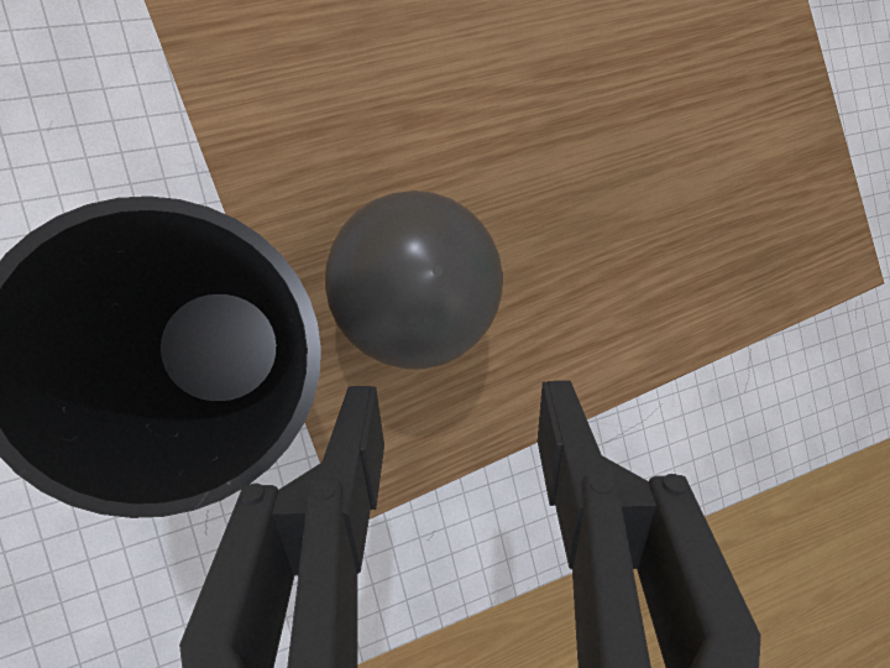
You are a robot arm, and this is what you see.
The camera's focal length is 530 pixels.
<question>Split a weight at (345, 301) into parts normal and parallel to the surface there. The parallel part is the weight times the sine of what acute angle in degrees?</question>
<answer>62</answer>
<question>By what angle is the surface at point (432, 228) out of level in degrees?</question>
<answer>24</answer>
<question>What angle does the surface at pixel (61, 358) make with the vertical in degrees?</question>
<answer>6</answer>
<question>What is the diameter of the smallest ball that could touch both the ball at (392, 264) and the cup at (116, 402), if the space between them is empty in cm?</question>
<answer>1.5</answer>
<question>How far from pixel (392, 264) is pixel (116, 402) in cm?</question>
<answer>9.1</answer>
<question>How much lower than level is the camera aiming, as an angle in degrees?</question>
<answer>74</answer>
